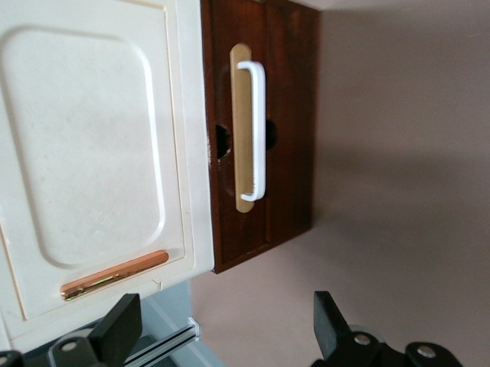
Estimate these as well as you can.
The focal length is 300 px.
**Question:** From the gripper, is the drawer located at x=287, y=114 toward the right or left edge of the image?
**Answer:** Right

**Question:** Is the handle beyond a 10 cm straight-line reach from the fingertips of the gripper?
**Answer:** Yes

**Question:** In the direction the gripper is pointing, would moving 49 cm take the fingertips beyond the drawer located at x=287, y=114?
**Answer:** Yes

